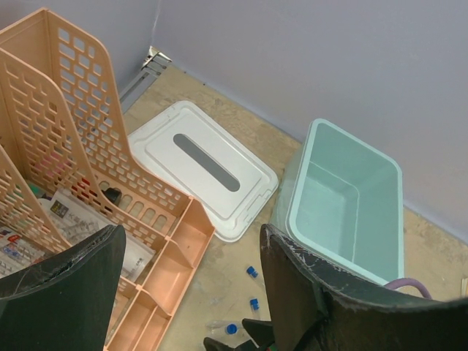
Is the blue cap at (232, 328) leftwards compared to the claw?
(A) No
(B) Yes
(A) No

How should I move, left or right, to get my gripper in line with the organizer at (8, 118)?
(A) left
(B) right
(A) left

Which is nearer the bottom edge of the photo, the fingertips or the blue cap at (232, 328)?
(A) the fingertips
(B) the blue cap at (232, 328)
(B) the blue cap at (232, 328)

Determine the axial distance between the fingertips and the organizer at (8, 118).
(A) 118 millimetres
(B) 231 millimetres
(B) 231 millimetres

